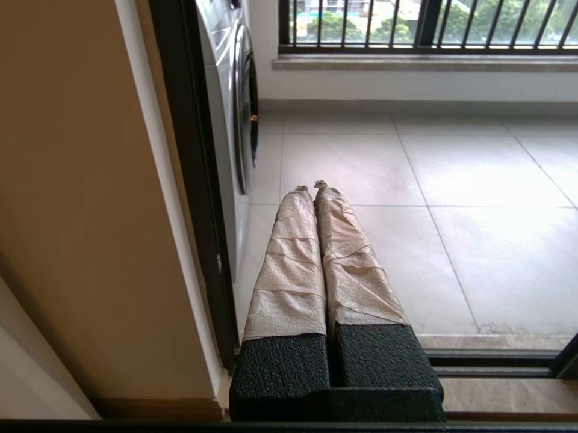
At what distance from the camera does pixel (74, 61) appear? 0.40 m.
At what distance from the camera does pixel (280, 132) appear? 2.05 m.
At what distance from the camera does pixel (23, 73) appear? 0.41 m.
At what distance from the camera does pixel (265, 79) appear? 2.13 m.
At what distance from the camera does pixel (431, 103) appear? 2.23 m.
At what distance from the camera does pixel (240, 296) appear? 1.25 m.
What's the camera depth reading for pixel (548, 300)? 1.26 m.
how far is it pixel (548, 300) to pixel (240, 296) 1.00 m.
